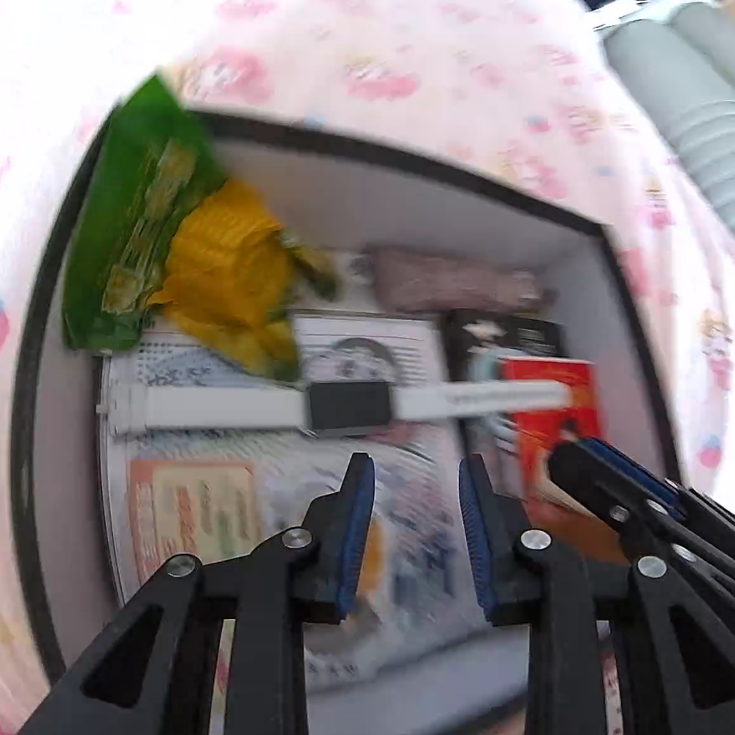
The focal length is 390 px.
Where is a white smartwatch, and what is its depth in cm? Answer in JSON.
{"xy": [347, 405], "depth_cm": 16.9}
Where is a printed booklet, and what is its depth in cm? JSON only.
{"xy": [194, 511], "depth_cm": 12.7}
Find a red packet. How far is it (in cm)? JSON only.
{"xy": [550, 418], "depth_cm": 21.4}
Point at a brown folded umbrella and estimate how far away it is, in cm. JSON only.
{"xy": [453, 279], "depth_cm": 23.2}
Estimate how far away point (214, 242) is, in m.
0.131
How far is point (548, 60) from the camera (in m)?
0.465
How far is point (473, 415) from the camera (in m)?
0.195
